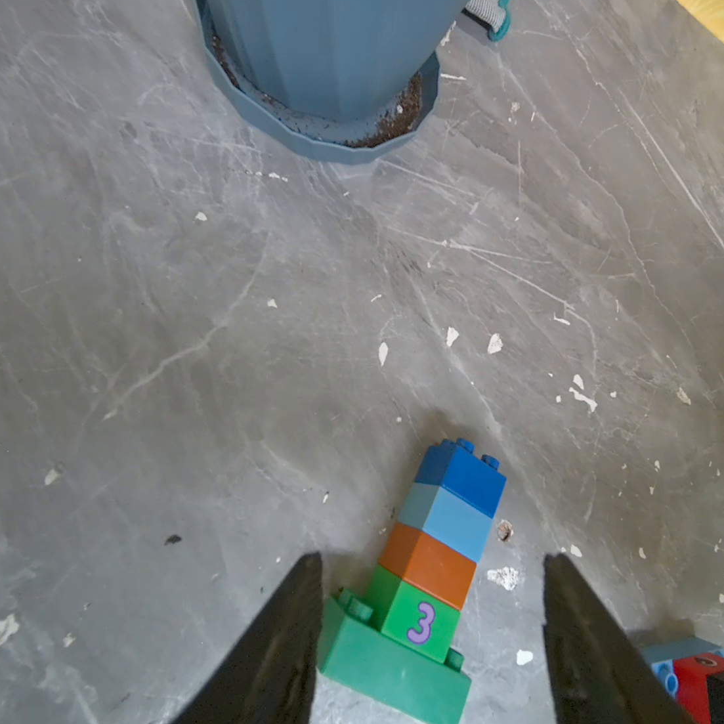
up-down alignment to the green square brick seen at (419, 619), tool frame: Down by 90mm
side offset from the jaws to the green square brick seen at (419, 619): Left by 3mm
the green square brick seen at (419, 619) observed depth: 178mm
